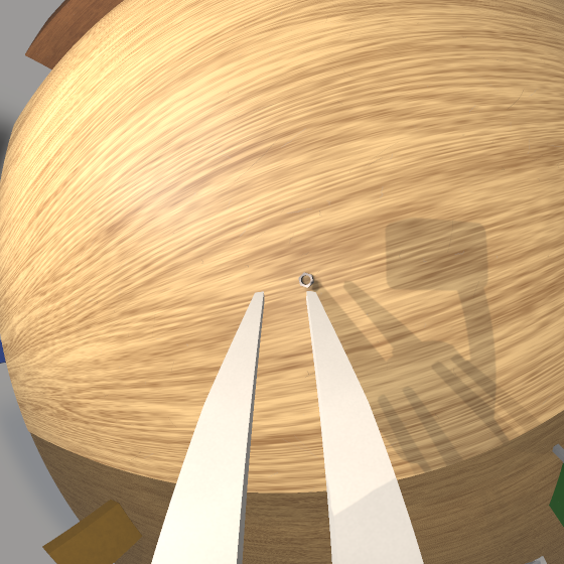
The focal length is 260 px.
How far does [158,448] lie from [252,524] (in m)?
1.495

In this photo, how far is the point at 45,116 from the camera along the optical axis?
13.67 inches

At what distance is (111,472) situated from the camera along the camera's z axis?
140.6 centimetres

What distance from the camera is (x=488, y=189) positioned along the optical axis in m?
0.149

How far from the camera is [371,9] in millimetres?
163

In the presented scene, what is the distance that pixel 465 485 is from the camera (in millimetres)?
764

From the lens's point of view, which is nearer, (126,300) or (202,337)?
(202,337)

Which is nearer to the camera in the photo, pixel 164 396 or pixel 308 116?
pixel 308 116

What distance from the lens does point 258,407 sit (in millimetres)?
200

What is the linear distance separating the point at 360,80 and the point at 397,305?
194mm

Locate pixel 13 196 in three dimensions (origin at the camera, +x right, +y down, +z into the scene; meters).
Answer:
(-0.675, -0.214, 0.379)

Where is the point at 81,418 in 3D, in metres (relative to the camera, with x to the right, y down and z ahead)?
(-0.314, 0.213, 0.282)

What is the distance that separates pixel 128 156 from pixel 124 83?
0.524 feet

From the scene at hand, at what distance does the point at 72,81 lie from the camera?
320mm

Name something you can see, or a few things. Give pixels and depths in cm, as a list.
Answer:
- nut [302, 283]: 18.5 cm

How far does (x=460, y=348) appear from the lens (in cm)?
15.7

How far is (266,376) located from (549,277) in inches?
9.95

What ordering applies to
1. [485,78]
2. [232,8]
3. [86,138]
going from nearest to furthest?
[485,78] < [232,8] < [86,138]
